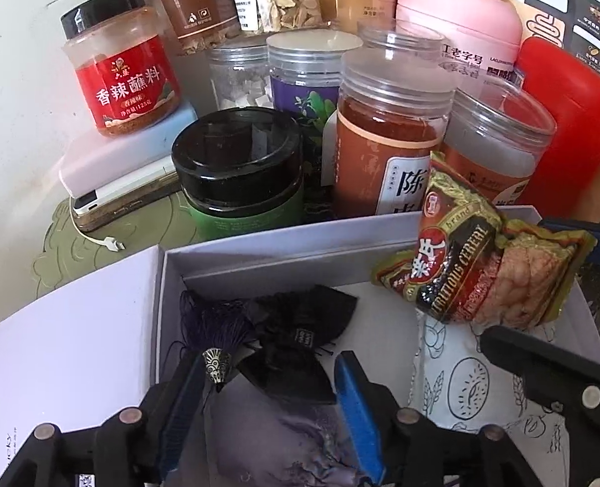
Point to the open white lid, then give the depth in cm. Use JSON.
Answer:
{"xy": [70, 365], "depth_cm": 10.9}

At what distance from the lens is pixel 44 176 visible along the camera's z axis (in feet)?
0.72

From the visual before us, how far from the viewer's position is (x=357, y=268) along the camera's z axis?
17.1 cm

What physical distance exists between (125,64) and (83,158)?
0.08m

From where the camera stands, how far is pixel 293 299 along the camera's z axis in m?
0.17

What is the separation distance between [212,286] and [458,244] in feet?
0.41

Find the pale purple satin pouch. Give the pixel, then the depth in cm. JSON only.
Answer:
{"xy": [290, 450], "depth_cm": 10.2}

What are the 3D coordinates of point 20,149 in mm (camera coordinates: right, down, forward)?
(-254, -97, 185)

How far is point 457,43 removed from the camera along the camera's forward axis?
0.537ft

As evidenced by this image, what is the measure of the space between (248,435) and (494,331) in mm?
102

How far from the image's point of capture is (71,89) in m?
0.18

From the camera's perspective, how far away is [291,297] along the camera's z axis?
0.17m

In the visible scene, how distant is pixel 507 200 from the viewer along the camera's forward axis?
0.537ft

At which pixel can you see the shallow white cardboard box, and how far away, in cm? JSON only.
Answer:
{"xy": [300, 263], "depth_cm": 15.9}

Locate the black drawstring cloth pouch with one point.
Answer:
(300, 340)

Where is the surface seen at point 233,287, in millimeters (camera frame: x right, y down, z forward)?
(-36, 24, 163)

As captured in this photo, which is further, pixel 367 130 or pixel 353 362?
pixel 367 130

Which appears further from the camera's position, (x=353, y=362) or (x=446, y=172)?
(x=446, y=172)

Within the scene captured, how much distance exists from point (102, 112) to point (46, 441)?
20.2 cm

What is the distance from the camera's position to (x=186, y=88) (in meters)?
0.21

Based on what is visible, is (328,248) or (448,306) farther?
(328,248)
